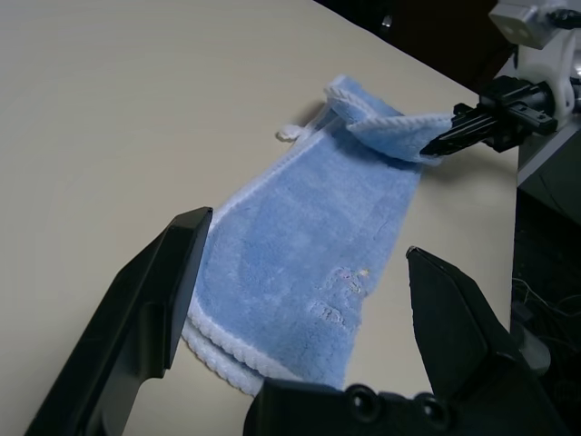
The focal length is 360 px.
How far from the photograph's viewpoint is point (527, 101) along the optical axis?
32.4 centimetres

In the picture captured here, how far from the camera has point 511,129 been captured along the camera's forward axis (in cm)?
33.7

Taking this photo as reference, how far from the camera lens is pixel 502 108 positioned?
32.6 centimetres

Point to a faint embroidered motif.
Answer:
[343,289]

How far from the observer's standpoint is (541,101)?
0.33m

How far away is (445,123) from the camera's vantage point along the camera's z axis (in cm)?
32.5

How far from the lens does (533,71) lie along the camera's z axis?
0.33m

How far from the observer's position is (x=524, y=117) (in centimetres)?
31.5
